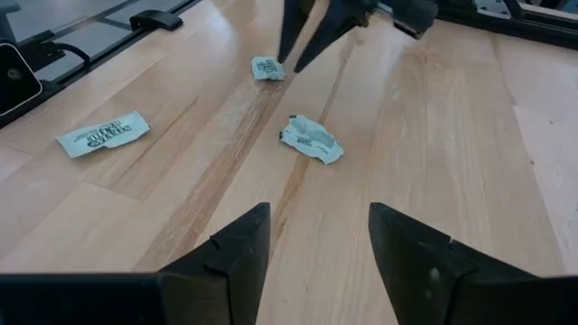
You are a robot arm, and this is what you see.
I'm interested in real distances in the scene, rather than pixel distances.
Any idea how far the spot at pixel (489, 134) is from the spot at pixel (203, 87)? No need to be exact.
28 cm
Estimate the distance from the camera to the spot at pixel (410, 180). No need to be exact.
23 cm
quick q: the spot at pixel (489, 134) farther from cam than the spot at pixel (272, 30)?
no
How much distance separates the camera from the spot at pixel (161, 214)? No need to be exact.
19 cm
